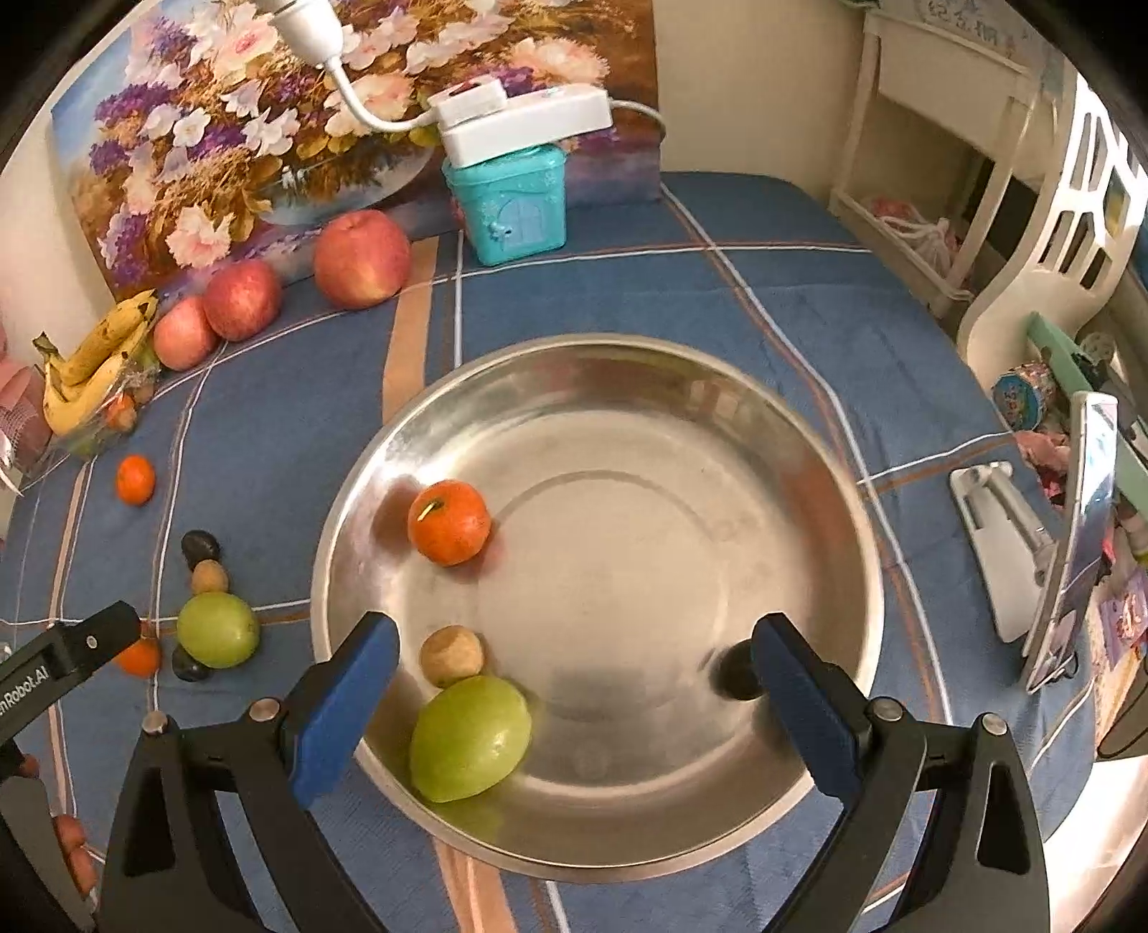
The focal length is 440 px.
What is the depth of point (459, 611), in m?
0.180
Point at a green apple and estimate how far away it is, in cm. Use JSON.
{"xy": [471, 740], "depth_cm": 12.6}
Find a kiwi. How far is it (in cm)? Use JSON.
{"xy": [450, 655], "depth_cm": 15.3}
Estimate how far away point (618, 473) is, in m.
0.206
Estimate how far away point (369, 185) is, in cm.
27.2
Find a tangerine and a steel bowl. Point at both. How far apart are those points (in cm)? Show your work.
Tangerine: at (449, 522), depth ≈ 17.0 cm
Steel bowl: at (826, 460), depth ≈ 16.7 cm
Difference in the image plane ≈ 16.0 cm
Depth difference = 17.0 − 16.7 = 0.3 cm
Total distance = √(difference in the image plane² + depth difference²) = √(16.0² + 0.3²) = 16.0 cm
